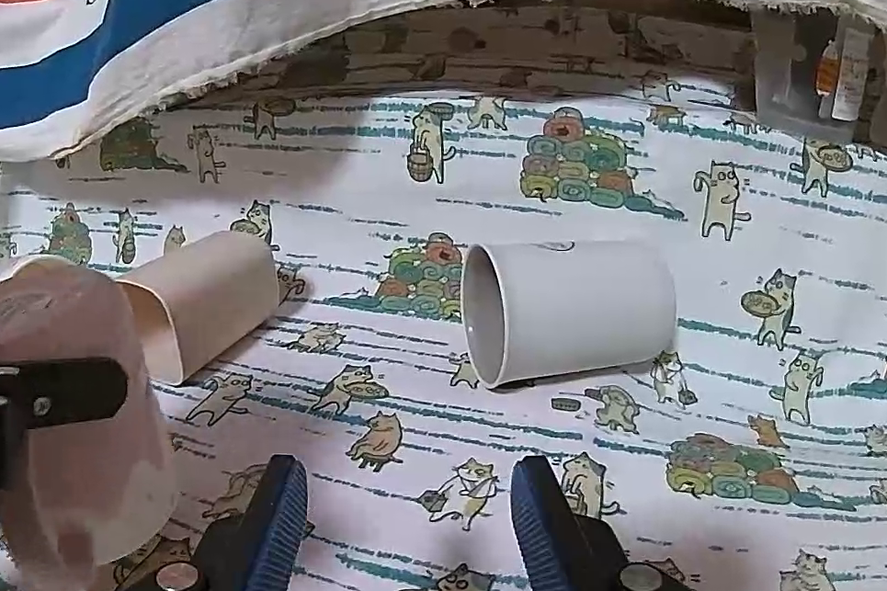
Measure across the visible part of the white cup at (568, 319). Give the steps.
Physical span ≈ 7.1 cm
Opposite edges: (566, 242), (570, 373)
Span in pixels = √((570 - 566)² + (373 - 242)²) = 131 px
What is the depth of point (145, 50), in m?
0.296
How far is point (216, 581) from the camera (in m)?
0.077
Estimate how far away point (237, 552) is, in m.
0.084
